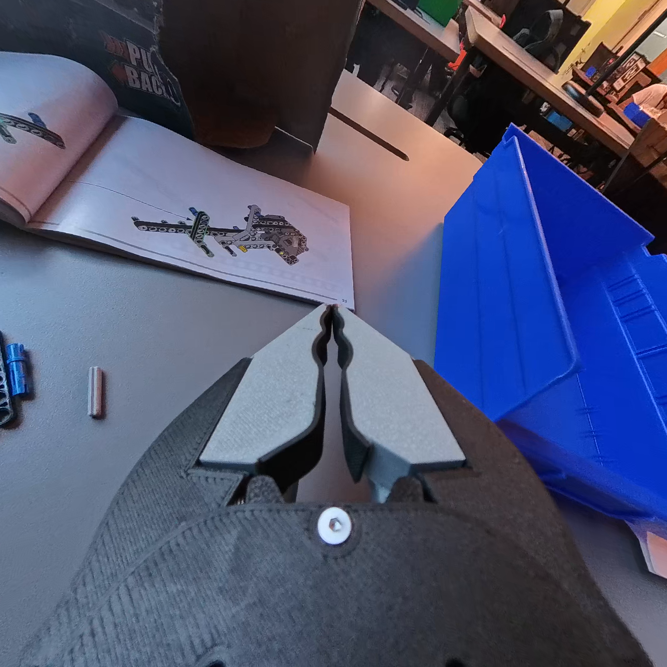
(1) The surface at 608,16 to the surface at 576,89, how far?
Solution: ~5.286 metres
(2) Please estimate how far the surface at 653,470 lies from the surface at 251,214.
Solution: ~0.375 metres
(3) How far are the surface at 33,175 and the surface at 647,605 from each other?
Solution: ~0.470 metres
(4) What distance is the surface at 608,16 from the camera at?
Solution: ~4.113 metres
